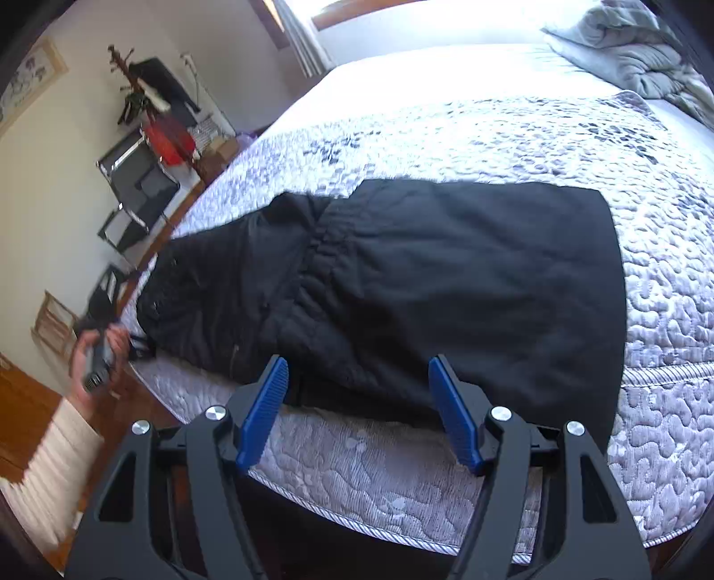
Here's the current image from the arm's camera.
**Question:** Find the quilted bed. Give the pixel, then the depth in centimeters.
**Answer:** (490, 134), 39 cm

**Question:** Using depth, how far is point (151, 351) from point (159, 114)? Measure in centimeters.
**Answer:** 208 cm

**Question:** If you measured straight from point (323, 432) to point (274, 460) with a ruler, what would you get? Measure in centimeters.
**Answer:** 7 cm

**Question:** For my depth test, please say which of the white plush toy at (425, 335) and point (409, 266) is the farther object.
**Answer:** I can't see the white plush toy here.

